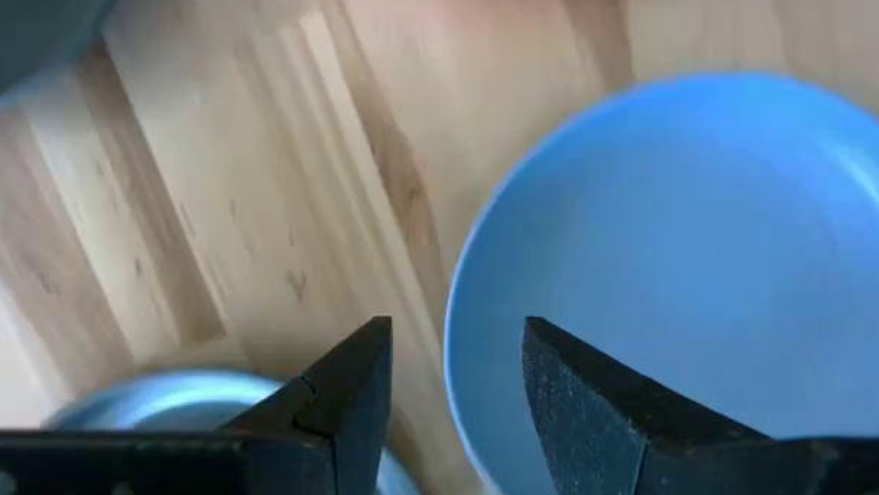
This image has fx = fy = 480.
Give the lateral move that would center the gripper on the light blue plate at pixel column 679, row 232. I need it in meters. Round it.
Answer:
0.10 meters to the right
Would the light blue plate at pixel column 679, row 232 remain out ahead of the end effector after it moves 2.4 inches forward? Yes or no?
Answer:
yes
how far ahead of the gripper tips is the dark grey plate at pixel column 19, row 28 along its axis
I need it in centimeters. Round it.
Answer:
about 10 centimeters
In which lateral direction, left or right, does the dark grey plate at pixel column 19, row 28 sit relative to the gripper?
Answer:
left
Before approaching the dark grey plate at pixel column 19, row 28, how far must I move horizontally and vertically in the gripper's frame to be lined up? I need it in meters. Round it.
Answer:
0.16 meters to the left and 0.08 meters up
